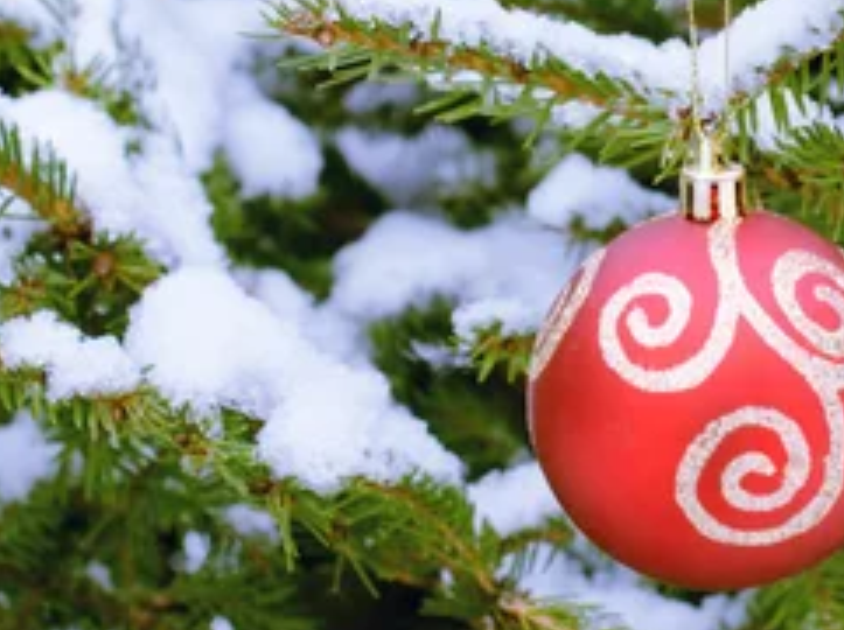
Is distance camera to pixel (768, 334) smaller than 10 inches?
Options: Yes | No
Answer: No
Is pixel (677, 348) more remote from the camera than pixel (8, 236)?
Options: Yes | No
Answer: No
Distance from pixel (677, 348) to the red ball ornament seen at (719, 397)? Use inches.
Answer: 0.4 inches.
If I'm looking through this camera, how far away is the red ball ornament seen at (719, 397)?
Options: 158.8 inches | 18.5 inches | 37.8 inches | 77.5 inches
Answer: 18.5 inches
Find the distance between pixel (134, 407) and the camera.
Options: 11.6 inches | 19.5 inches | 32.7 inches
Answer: 19.5 inches
